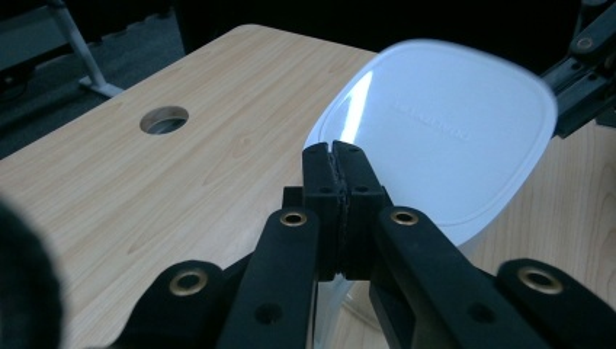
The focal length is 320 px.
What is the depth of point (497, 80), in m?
0.126
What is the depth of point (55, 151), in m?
0.296
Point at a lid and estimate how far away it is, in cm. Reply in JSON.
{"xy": [445, 112], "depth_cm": 12.7}
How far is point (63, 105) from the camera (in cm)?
145.8
